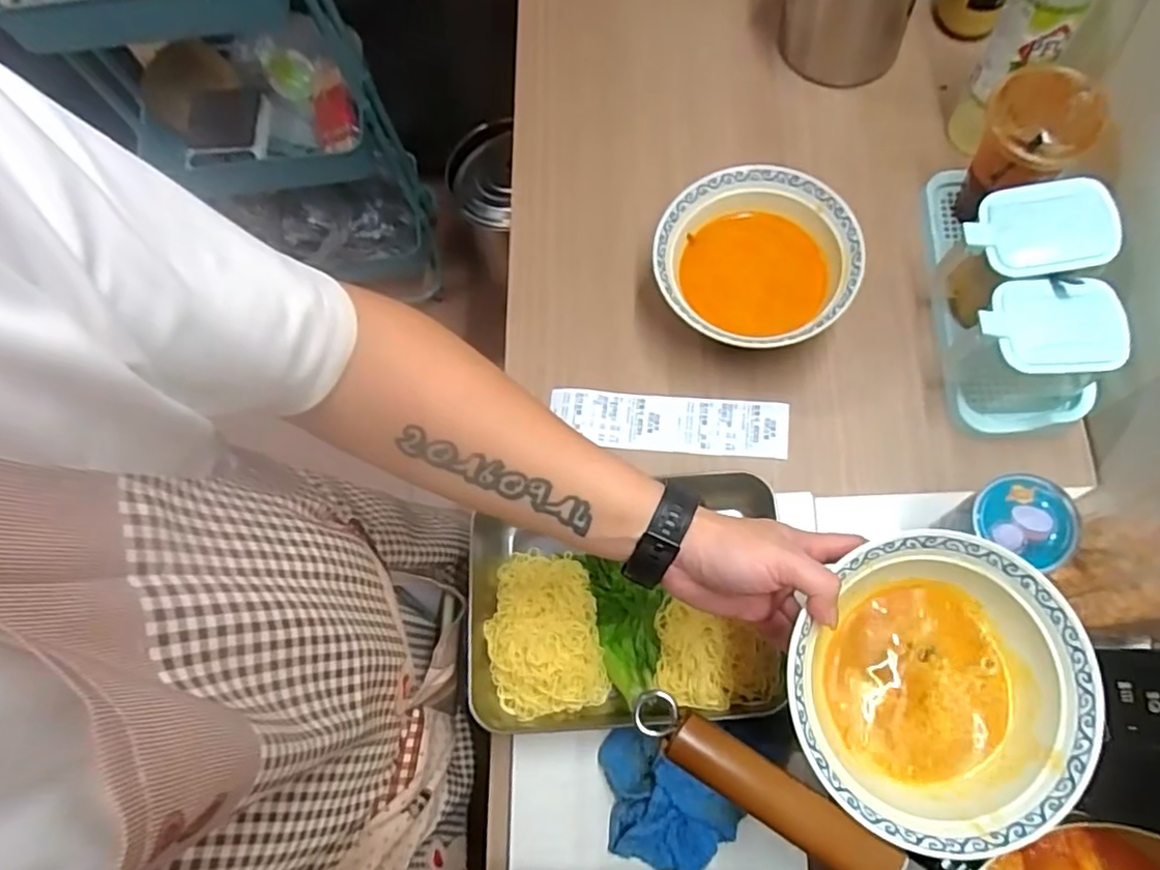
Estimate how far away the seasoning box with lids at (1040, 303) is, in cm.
58.9
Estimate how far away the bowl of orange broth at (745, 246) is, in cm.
61.5
